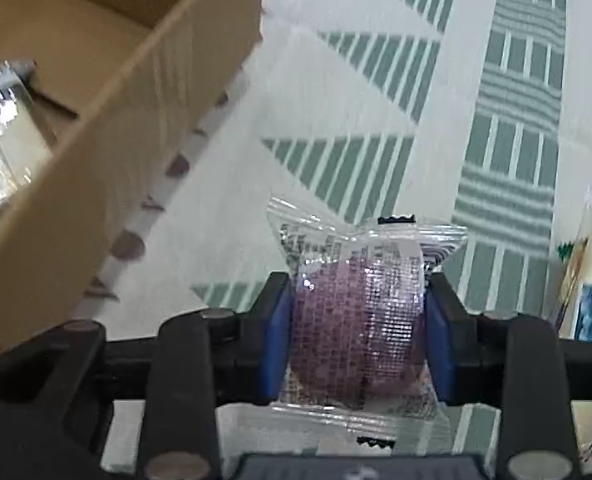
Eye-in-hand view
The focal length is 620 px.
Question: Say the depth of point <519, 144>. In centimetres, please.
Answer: 32.4 centimetres

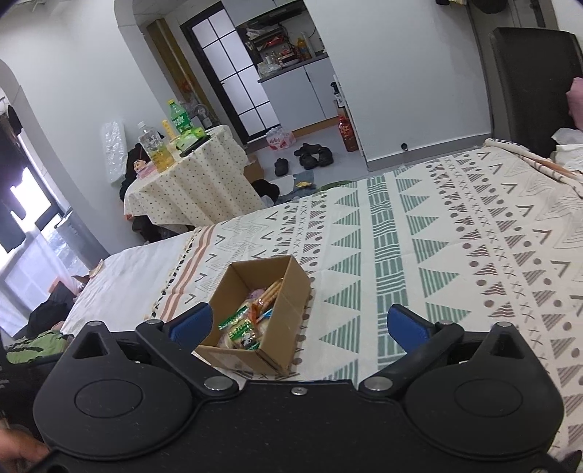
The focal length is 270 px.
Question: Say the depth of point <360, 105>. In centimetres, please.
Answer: 147.7 centimetres

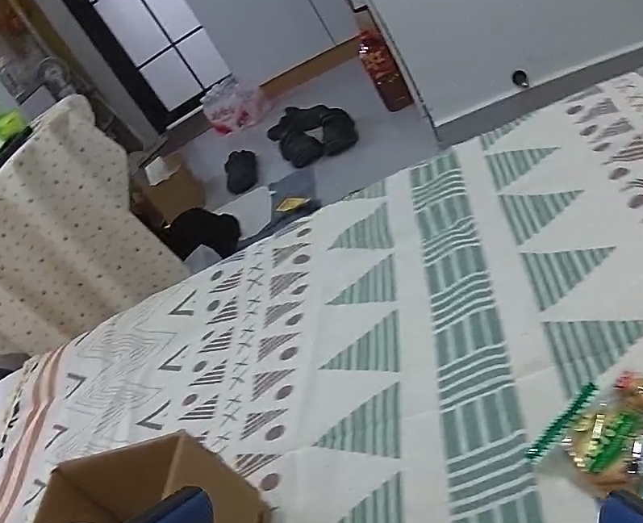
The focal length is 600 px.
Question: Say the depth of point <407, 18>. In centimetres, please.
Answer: 146.3 centimetres

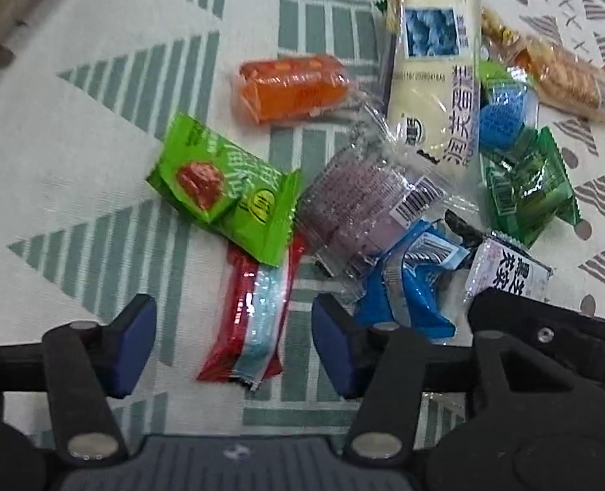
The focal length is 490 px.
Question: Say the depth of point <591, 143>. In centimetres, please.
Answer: 27.8 centimetres

